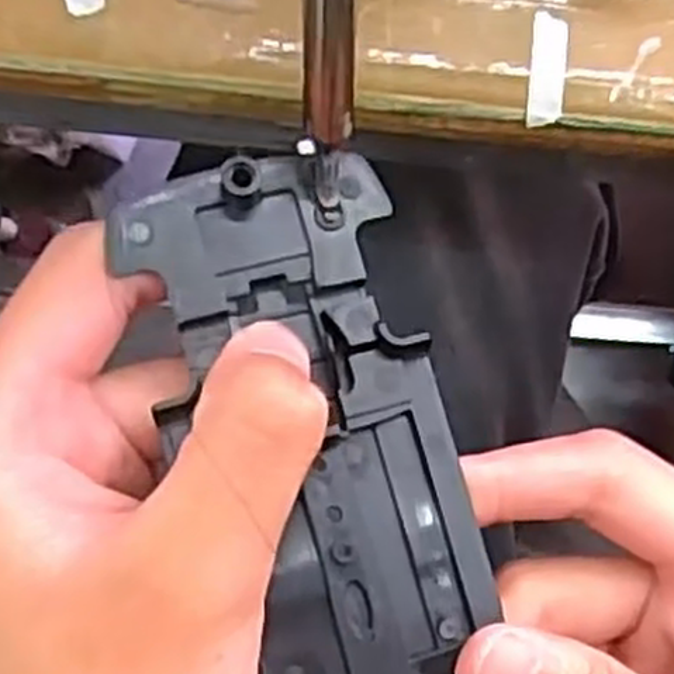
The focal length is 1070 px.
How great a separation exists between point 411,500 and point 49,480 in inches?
2.34

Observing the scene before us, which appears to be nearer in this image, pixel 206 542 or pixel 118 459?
pixel 206 542

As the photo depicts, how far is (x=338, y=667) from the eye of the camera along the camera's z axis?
0.587ft

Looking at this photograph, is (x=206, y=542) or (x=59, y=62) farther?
(x=59, y=62)

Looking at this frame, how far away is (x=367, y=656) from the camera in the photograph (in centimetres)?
18.0

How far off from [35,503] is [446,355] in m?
0.24

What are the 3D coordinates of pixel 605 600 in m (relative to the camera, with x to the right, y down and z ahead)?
(0.051, 0.050, 0.193)

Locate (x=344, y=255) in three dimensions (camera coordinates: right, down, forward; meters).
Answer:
(0.002, -0.014, 0.188)

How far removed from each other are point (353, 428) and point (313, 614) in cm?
3.2

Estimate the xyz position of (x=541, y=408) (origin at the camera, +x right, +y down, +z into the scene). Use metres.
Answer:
(0.078, 0.028, 0.403)

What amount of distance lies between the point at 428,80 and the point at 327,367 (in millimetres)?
53

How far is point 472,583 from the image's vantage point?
0.602ft

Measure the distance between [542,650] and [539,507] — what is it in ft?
0.10

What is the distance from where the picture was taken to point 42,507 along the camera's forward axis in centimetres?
16.7

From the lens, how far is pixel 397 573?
18.4 cm

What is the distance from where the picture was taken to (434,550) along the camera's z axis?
18.5 centimetres

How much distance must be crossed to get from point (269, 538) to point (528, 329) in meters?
0.25

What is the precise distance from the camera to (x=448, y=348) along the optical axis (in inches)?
15.34

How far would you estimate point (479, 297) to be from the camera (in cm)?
39.6

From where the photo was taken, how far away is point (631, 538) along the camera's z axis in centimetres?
18.7
